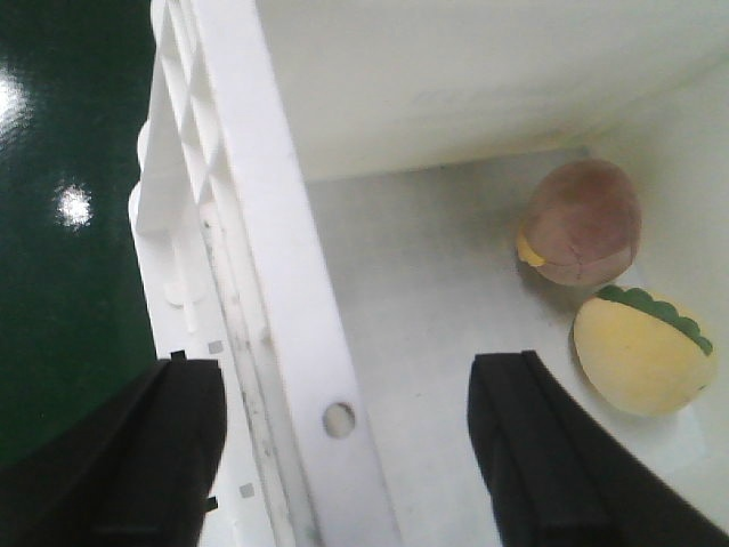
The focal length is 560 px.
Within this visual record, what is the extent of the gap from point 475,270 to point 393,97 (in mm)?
160

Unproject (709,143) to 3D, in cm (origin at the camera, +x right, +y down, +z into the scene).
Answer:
(22.7, -8.6, 37.6)

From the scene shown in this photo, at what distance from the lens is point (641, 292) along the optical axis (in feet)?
1.224

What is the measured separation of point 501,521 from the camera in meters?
0.092

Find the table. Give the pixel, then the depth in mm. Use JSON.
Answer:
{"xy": [55, 250], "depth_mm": 349}

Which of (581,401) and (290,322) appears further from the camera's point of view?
(581,401)

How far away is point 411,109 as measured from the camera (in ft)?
1.001

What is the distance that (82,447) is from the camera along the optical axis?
7.9 centimetres

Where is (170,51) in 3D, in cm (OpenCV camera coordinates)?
(-5.4, -6.2, 15.5)

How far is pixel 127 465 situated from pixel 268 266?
38 mm

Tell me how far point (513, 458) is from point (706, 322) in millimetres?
359

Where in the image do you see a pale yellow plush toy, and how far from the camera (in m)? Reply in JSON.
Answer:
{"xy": [638, 359], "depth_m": 0.351}

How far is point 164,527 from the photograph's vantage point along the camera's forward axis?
72mm

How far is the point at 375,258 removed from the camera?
0.373 m

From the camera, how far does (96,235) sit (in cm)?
35.0

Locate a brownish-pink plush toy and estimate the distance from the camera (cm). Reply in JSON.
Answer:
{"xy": [582, 218], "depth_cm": 35.6}

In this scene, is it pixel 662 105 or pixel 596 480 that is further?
pixel 662 105

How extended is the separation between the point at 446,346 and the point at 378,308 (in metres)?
0.053

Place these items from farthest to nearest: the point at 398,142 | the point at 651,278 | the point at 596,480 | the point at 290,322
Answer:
the point at 651,278
the point at 398,142
the point at 290,322
the point at 596,480

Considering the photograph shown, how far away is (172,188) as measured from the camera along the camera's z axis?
11.07 inches
